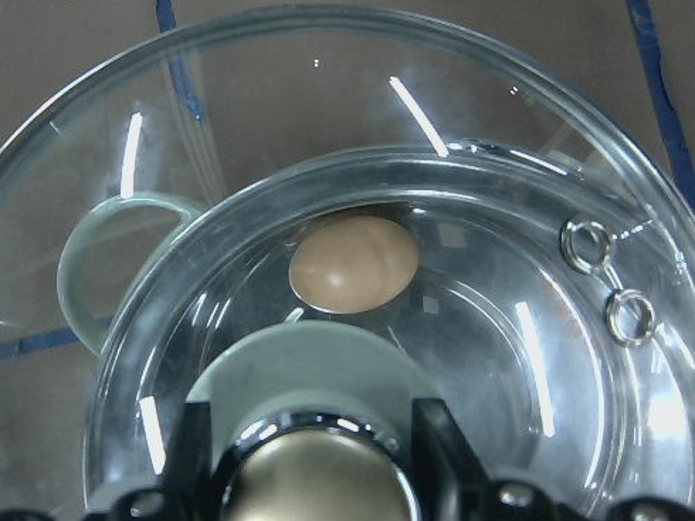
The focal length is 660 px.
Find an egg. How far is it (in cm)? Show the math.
Location: (358, 261)
Opposite edges: (290, 264), (417, 264)
Span in the image = 417 - 290 = 127 px
Real span ~ 5.3 cm
Distance from the camera = focal length * real span / span in the image = 660 * 5.3 / 127 = 27.5 cm
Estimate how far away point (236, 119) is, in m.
0.365
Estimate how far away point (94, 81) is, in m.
0.209
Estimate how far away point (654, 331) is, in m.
0.214
